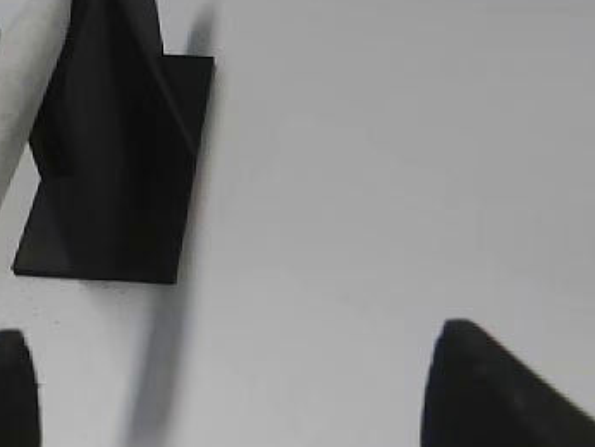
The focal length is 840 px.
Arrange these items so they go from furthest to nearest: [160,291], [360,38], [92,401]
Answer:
[360,38] > [160,291] > [92,401]

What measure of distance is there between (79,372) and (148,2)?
19.8 centimetres

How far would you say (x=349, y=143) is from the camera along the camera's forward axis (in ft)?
1.480

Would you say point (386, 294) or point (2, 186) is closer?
point (2, 186)

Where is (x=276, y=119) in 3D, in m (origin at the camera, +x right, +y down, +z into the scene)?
(-0.012, -0.057, 0.462)

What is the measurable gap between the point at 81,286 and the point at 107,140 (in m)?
0.073

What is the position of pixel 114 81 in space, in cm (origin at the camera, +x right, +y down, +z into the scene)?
(-8.2, -6.4, 37.4)

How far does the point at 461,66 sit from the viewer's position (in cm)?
48.9

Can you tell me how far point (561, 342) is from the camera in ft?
1.253

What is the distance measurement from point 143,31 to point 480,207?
0.191m

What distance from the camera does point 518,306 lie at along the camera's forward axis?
392mm

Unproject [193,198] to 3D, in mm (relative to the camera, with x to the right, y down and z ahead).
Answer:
(-53, -13, 427)

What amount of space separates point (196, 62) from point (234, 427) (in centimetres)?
22.3

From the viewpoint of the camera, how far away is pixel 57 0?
30.5 centimetres

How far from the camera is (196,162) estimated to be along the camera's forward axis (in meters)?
0.442

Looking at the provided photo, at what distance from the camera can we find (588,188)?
0.435 m

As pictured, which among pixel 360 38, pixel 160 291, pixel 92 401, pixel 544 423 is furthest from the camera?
pixel 360 38

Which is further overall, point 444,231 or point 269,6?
point 269,6

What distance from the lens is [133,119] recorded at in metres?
0.408

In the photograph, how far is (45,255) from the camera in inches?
15.70

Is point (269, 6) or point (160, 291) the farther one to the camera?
point (269, 6)

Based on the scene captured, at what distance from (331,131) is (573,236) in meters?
0.133

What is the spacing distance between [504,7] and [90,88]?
0.285m
